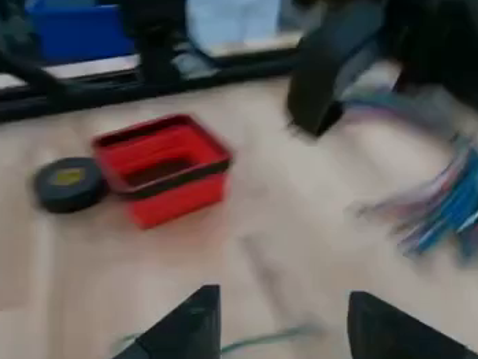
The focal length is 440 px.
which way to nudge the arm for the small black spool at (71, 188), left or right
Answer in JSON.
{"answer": "left"}
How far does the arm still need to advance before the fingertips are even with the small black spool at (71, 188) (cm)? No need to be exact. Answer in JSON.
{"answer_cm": 33}
